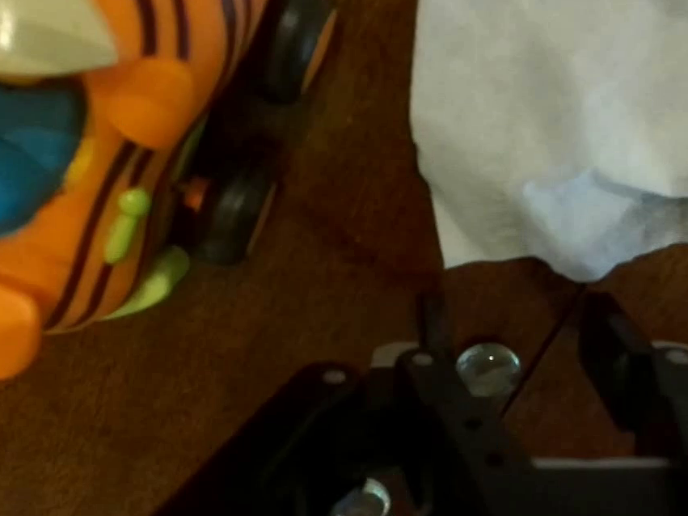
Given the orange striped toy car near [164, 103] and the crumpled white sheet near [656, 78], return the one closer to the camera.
The orange striped toy car.

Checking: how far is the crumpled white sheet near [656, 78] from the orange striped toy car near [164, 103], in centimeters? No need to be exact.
11 cm.

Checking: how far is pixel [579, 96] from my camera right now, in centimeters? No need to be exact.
14 cm.

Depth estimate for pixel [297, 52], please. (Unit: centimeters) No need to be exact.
13 cm.

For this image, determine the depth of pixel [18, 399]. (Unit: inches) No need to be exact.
8 in.

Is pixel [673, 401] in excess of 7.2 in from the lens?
No.

